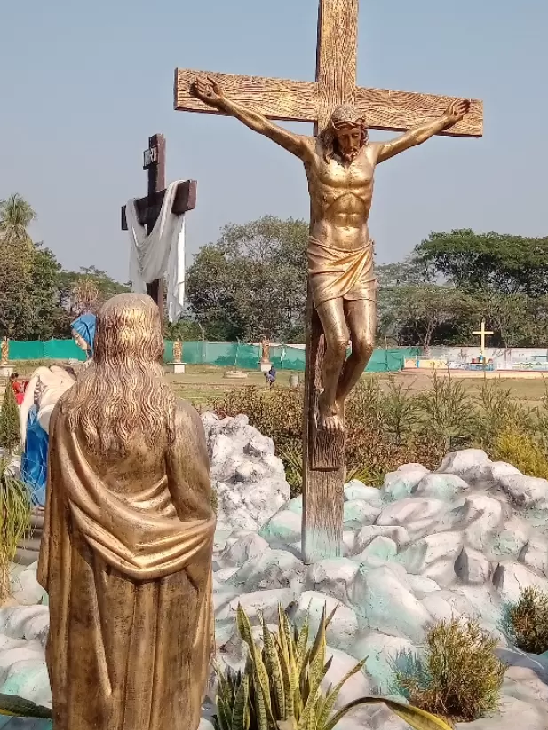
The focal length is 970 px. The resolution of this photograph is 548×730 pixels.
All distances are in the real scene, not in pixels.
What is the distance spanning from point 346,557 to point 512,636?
4.23 ft

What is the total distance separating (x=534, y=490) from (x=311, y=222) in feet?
10.4

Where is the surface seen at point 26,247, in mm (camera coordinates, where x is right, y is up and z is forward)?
(-14027, 6673, 54812)

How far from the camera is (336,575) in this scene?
6804 millimetres

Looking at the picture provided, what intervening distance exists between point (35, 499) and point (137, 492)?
5750 millimetres

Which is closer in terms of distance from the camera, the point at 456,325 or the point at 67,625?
the point at 67,625

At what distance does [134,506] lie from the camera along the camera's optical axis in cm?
346

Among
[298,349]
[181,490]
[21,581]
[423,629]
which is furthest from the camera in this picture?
[298,349]

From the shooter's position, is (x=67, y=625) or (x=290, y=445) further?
(x=290, y=445)

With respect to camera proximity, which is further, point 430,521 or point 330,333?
point 430,521

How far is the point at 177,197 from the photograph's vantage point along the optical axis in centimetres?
816

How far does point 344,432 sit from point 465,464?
2.13m

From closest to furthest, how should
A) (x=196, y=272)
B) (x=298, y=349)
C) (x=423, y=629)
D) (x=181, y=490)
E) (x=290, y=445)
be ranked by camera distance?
(x=181, y=490) < (x=423, y=629) < (x=290, y=445) < (x=298, y=349) < (x=196, y=272)

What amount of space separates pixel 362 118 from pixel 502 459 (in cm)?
521

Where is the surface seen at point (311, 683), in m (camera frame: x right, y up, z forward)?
(0.18, -1.49, 4.77)

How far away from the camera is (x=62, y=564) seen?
138 inches

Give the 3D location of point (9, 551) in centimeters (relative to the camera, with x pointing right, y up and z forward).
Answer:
(-195, -136, 742)

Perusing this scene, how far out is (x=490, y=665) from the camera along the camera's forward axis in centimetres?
559

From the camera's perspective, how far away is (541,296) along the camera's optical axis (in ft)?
210

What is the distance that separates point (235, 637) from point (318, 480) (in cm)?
141

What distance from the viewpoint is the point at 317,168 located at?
22.4 ft

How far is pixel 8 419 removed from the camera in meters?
13.2

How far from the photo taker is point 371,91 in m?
7.26
